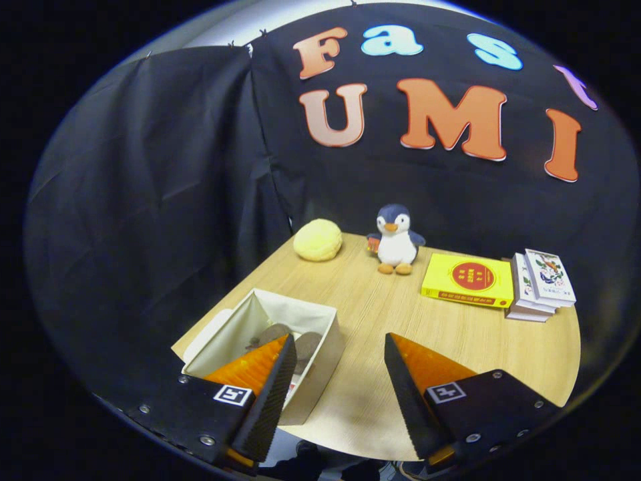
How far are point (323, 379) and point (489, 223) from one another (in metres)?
0.770

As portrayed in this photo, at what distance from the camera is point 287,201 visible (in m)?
1.171

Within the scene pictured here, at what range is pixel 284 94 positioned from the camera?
81.3cm

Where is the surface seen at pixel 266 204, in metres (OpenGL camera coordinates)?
(-0.293, 0.223, -1.153)

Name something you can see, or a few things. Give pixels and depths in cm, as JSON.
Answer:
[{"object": "counter", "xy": [371, 314], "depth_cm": 52.7}]

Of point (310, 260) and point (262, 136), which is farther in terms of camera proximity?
point (262, 136)

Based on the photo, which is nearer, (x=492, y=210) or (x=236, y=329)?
(x=236, y=329)

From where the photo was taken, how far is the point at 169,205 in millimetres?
751

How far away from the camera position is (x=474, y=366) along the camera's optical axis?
0.315 metres

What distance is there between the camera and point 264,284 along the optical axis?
69.2cm

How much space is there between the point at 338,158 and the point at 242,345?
848mm

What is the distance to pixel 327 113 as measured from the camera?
771 millimetres

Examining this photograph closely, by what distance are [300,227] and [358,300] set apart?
73.9 cm

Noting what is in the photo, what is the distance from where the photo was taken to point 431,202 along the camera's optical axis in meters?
0.731

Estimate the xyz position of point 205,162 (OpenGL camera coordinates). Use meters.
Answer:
(-0.531, 0.414, -0.848)

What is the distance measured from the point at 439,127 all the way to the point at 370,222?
55.8 centimetres

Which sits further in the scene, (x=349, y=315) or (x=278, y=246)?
(x=278, y=246)

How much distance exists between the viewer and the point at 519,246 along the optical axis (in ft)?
1.864
